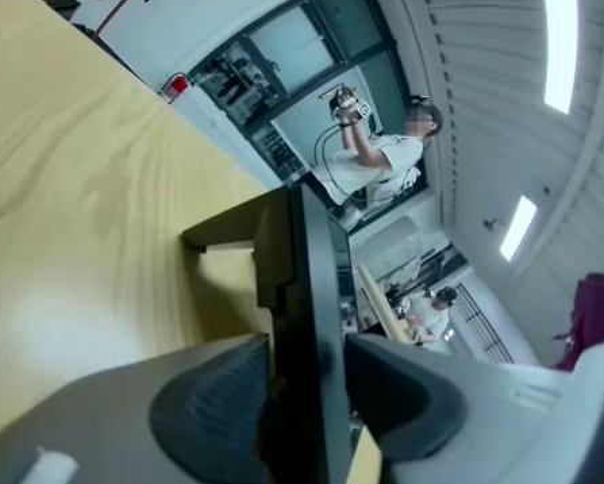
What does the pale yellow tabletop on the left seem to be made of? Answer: It seems to be made of wood, or a surface with a wood-grain finish.
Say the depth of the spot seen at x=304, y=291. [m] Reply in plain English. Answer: Seen from the camera, the spot seen at x=304, y=291 lies at a depth of 0.09 meters.
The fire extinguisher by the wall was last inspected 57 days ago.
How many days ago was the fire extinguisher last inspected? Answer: 57 days ago
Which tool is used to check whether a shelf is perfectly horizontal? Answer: A spirit level
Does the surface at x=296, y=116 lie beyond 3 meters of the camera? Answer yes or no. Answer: No.
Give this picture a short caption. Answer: Gripping a dark panel in a workshop
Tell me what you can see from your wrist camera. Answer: A tilted view of a wood-grain tabletop with a dark, flat object standing between two dark gripper pads, while people in white tops work in a bright room behind it.
